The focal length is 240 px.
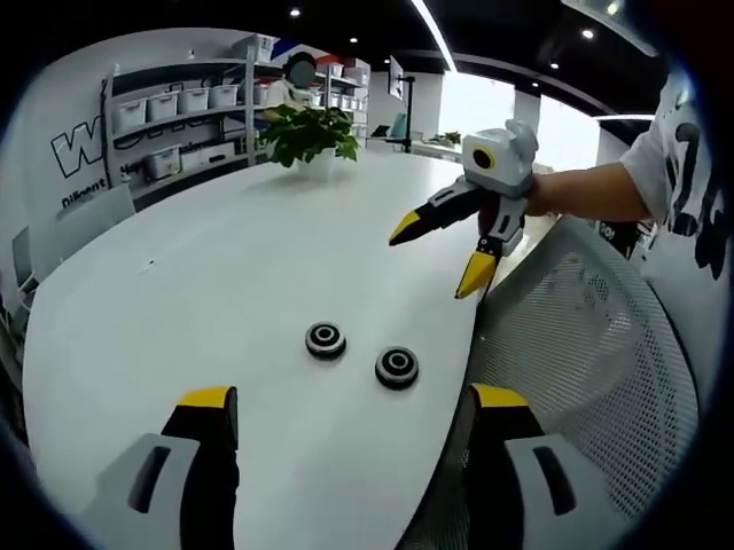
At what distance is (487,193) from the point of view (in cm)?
24.2

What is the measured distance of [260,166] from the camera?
1128 mm

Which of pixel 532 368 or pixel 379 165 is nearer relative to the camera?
pixel 532 368

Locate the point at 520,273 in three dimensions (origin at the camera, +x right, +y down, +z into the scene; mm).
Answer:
(213, -9, 284)

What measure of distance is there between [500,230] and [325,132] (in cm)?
71.3

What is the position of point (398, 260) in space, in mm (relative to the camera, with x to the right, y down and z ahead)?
(58, -33, 413)

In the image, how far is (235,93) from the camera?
5.081ft

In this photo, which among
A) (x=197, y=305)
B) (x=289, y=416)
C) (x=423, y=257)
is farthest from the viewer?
(x=423, y=257)

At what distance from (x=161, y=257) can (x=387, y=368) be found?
0.510m

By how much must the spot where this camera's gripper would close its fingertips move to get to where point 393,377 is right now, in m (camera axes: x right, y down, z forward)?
(0.025, 0.034, 0.101)

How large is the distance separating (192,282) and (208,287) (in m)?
0.042

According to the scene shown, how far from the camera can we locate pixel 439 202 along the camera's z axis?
262mm

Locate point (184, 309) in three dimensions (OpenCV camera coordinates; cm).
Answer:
(-26.4, 4.4, 28.3)

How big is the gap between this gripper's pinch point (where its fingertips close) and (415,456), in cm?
11.6

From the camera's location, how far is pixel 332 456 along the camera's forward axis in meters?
0.165

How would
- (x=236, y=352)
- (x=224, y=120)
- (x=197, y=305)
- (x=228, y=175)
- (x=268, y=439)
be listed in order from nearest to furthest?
(x=268, y=439)
(x=236, y=352)
(x=197, y=305)
(x=228, y=175)
(x=224, y=120)

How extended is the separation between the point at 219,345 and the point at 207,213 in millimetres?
513

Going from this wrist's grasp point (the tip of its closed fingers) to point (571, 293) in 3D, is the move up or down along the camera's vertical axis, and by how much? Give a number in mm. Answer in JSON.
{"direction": "up", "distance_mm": 44}

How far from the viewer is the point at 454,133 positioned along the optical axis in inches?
134.79

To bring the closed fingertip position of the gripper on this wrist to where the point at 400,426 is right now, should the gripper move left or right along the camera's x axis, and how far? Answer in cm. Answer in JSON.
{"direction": "right", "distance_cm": 3.0}

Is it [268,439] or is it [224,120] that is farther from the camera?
[224,120]

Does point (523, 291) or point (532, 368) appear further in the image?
point (523, 291)

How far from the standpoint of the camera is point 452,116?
396.1 centimetres

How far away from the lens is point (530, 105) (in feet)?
10.307

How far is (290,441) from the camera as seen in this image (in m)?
0.172

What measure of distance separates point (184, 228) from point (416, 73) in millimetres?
5718

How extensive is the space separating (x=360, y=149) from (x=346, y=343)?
1839 mm
